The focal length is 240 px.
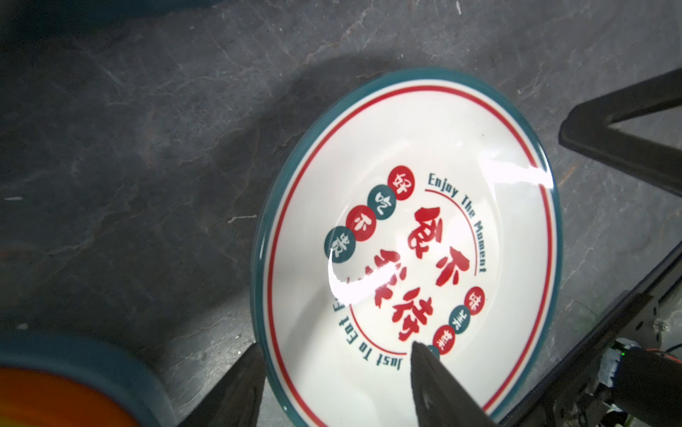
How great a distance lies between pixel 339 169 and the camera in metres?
0.12

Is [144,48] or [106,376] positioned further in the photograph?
[144,48]

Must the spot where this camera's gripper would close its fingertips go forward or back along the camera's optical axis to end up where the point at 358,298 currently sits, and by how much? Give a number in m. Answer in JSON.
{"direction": "forward", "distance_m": 0.039}

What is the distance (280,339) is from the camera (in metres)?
0.11

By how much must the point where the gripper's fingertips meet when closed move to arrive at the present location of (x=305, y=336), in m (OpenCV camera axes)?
(-0.015, 0.003, 0.022)

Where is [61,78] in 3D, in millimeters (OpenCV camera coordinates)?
(-122, -57, 105)

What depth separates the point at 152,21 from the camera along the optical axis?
11.4cm

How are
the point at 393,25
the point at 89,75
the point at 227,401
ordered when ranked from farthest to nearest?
the point at 393,25 → the point at 89,75 → the point at 227,401

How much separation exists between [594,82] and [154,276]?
1.290 ft

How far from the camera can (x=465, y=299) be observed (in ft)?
0.52

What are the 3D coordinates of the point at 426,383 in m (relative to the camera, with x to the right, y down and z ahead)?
(0.029, 0.050, 0.077)

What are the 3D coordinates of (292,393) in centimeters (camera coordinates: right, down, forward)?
(-2.0, 7.3, 10.6)

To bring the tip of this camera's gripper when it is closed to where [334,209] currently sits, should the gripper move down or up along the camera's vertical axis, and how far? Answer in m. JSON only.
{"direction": "up", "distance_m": 0.054}

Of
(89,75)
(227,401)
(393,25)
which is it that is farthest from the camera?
(393,25)

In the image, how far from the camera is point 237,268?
0.13 m

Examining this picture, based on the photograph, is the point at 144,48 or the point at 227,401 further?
the point at 144,48

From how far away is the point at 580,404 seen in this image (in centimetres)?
23.1

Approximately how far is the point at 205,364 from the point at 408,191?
14.6 cm

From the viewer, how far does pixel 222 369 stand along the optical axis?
0.13m

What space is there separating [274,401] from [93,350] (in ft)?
0.31

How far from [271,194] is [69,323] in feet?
0.37

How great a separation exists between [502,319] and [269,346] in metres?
0.16

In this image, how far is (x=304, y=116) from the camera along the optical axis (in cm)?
14.1

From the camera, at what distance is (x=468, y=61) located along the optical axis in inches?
7.09

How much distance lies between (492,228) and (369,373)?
0.391ft

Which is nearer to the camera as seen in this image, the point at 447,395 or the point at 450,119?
the point at 447,395

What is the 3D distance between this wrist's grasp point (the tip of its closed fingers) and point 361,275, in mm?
46
